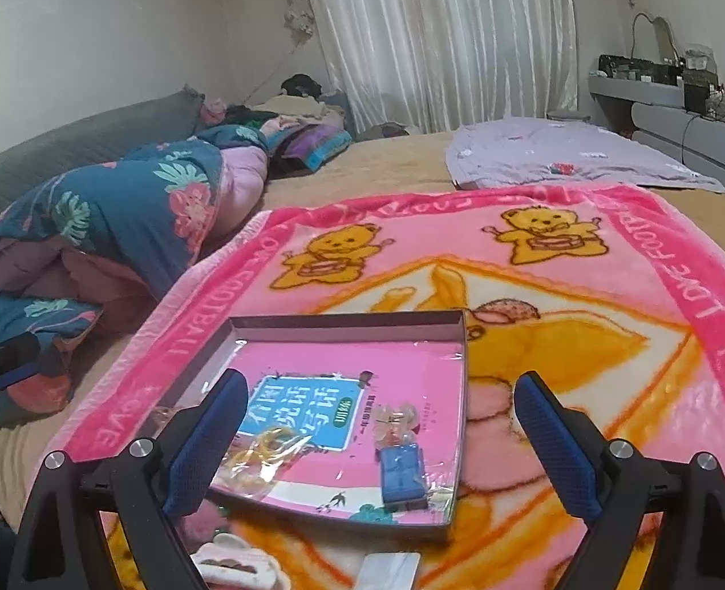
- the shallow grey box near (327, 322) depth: 40.2 centimeters
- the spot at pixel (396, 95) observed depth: 236.8 centimeters
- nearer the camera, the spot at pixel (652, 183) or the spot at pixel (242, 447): the spot at pixel (242, 447)
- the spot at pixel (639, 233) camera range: 43.4 centimeters
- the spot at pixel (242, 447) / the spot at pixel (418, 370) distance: 18.6 centimeters
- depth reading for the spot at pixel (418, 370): 33.9 centimeters
